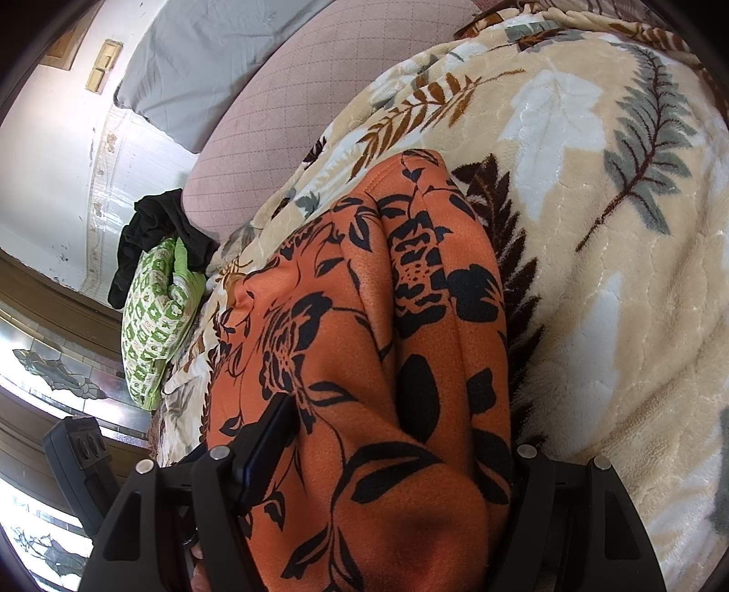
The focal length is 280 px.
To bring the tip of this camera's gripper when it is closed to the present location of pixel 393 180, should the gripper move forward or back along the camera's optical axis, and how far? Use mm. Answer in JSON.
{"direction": "forward", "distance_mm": 25}

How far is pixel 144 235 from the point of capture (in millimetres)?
497

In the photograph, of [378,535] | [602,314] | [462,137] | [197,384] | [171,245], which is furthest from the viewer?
[171,245]

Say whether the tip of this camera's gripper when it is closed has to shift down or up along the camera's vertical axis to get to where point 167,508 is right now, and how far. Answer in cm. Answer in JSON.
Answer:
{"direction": "down", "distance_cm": 2.2}

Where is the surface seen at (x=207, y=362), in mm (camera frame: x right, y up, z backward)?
(-251, -63, -379)

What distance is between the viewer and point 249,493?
6.6 cm

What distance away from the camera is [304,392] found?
0.320 feet

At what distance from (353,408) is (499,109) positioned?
209mm

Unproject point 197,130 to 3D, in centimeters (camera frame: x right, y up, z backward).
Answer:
(-36.2, 39.8, -40.0)

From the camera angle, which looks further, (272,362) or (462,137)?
(462,137)

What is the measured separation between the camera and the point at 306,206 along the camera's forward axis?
31.8 cm

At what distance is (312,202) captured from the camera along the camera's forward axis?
313 millimetres

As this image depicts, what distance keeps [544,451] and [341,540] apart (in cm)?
7.6

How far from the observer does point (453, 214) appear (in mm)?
115

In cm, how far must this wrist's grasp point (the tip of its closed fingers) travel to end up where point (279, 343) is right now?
5.3

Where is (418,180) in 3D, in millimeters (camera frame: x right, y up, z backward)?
(27, 77, -139)

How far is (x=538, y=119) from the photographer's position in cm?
11.9

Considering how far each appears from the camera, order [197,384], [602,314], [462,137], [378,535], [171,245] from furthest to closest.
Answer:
[171,245], [197,384], [462,137], [602,314], [378,535]

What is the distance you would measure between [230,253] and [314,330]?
18.21 inches

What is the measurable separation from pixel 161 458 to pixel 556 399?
0.860 metres

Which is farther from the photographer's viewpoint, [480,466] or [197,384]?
[197,384]

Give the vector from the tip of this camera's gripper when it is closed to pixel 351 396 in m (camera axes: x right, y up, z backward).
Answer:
(-0.007, 0.012, 0.042)

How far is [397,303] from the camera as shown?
0.111 meters

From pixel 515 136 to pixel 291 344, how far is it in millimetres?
174

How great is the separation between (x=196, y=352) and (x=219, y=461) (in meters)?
0.484

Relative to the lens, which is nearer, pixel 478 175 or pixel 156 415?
pixel 478 175

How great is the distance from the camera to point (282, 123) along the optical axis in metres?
0.325
